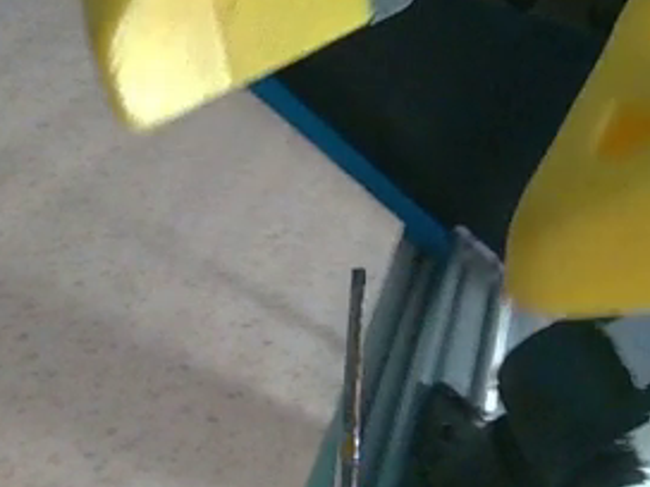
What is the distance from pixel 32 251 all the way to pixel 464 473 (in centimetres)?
24.6

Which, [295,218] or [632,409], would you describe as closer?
[632,409]

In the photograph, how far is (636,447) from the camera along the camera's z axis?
1.384 feet

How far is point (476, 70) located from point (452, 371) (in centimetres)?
24.0

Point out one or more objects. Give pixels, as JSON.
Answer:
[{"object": "key", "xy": [352, 380]}]

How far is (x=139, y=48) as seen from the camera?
0.356 feet

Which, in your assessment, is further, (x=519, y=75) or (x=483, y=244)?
(x=483, y=244)

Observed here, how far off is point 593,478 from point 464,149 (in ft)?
1.226

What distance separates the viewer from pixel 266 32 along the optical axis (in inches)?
5.14

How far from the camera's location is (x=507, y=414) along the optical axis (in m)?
0.462

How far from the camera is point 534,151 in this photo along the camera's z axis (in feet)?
2.411

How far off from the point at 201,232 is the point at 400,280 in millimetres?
188

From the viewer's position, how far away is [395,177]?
0.778 metres

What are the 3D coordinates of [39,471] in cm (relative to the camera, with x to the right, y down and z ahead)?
(-11.5, 9.2, 37.5)

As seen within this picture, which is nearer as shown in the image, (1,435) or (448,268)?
(1,435)

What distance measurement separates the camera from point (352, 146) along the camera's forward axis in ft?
2.542

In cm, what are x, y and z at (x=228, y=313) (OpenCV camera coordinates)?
(-5.4, 3.9, 51.8)

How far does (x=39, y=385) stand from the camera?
0.403m
